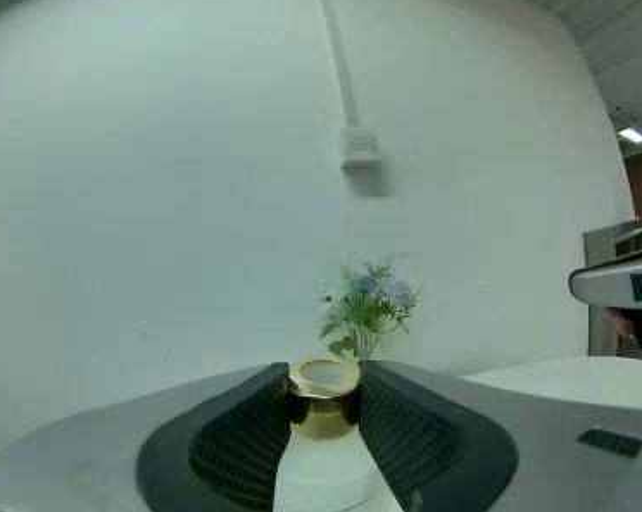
1. How far off is pixel (490, 280) from whoever took this picture?
A: 43.2 centimetres B: 64.9 centimetres
B: 64.9 centimetres
2. Which is the closer of the two, pixel (352, 340) or pixel (482, 292)?
A: pixel (482, 292) B: pixel (352, 340)
B: pixel (352, 340)
3. Estimate how far from the lens pixel (378, 423) is.
A: 14.5 centimetres B: 9.0 centimetres
B: 9.0 centimetres
4. Does pixel (126, 193) lie farther from the camera than pixel (321, 455)?
A: Yes B: No
A: Yes
5. Camera distance of pixel (114, 274)?
A: 44.3 centimetres B: 89.0 centimetres
A: 44.3 centimetres
6. Distance between pixel (321, 455) and pixel (490, 280) please
A: 59.9 centimetres B: 25.7 centimetres C: 39.2 centimetres
A: 59.9 centimetres
7. Give the 3D distance separating pixel (352, 340) and pixel (482, 292).
A: 42.6 centimetres B: 69.3 centimetres C: 113.0 centimetres D: 26.1 centimetres
A: 42.6 centimetres
